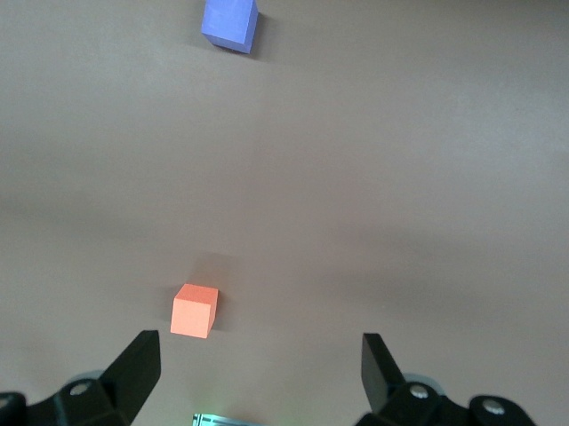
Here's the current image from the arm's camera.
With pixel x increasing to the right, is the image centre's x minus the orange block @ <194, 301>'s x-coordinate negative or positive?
Positive

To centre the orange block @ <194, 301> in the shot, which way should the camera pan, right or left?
Left

